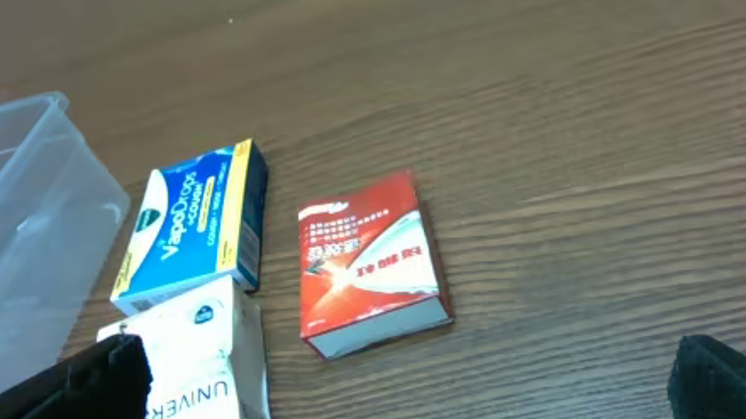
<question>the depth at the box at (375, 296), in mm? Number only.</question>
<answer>274</answer>
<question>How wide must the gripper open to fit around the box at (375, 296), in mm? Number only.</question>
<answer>74</answer>
